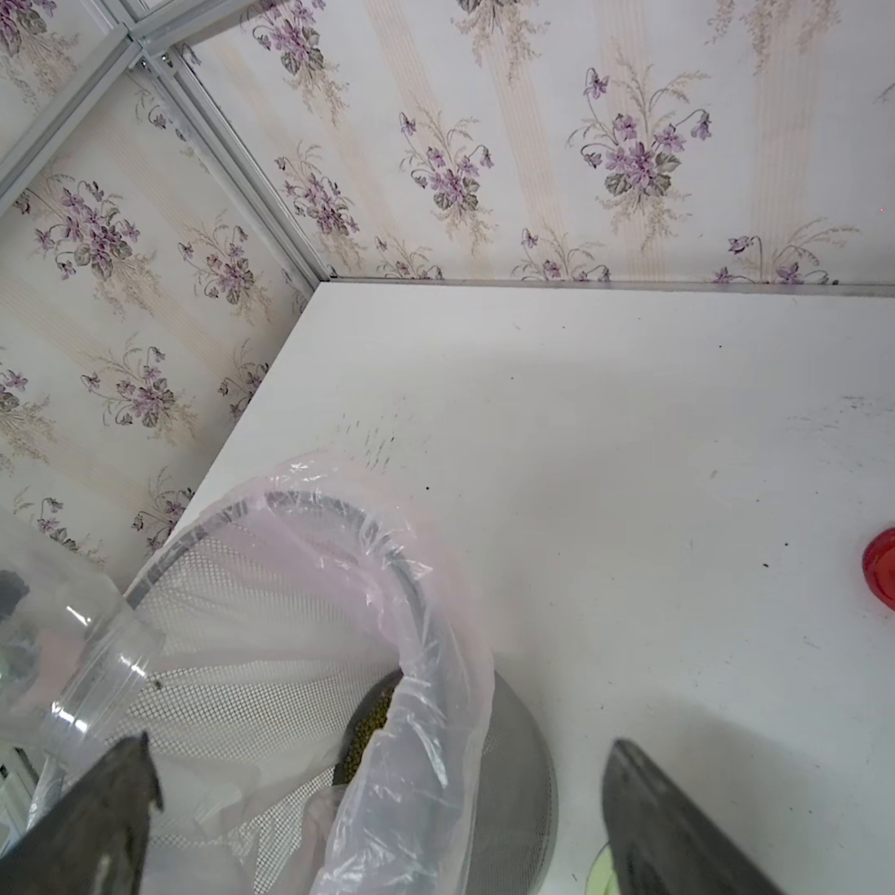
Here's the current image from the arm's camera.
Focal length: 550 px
Which way is the pink bag at (421, 649), left or right of the gripper jaws? right
how far in front of the tool tip is the pink bag at (421, 649), along the approach
[centimetres] 10.3
